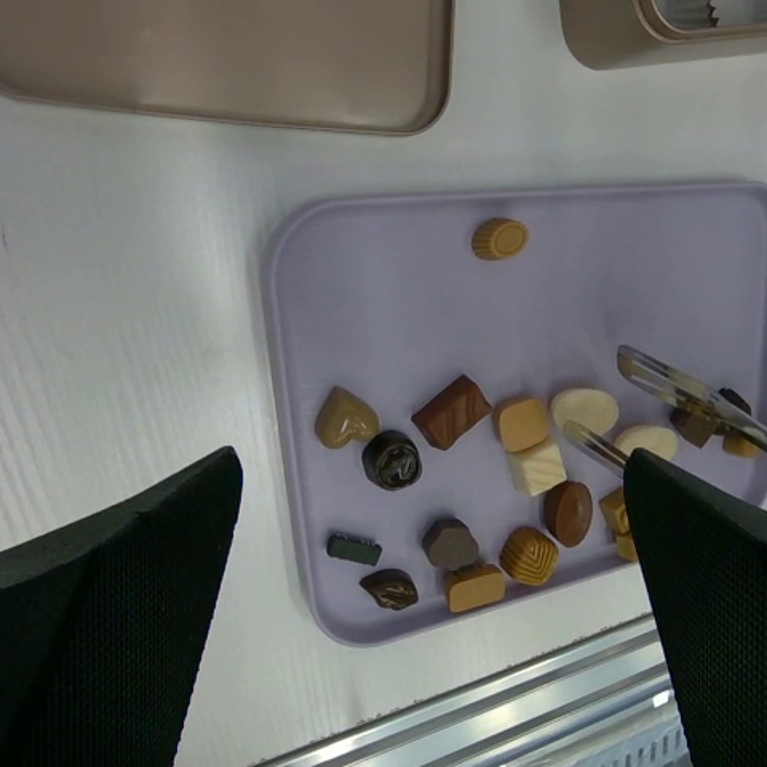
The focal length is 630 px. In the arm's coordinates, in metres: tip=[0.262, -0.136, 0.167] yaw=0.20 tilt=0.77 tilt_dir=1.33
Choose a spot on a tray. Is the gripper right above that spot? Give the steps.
Tray: pixel (336, 64)
Going straight down, the gripper lands at: (306, 367)
Offset right in the picture: about 0.017 m
Offset up in the picture: about 0.128 m
Picture right, in the arm's axes = (cos(yaw), sin(yaw)) = (cos(0.20), sin(0.20)) = (0.980, 0.199)
Picture up, in the arm's axes = (-sin(yaw), cos(yaw)) = (-0.199, 0.980)
Move = offset right * picture right + offset up * picture up = 0.017 * (0.980, 0.199) + 0.128 * (-0.199, 0.980) = (-0.009, 0.129) m
Target = tip + move = (0.262, -0.136) + (-0.009, 0.129) = (0.253, -0.007) m
Distance to move = sqrt((-0.009)^2 + 0.129^2) = 0.129 m
Lined up (within 0.02 m)? 0.129 >= 0.02, so no
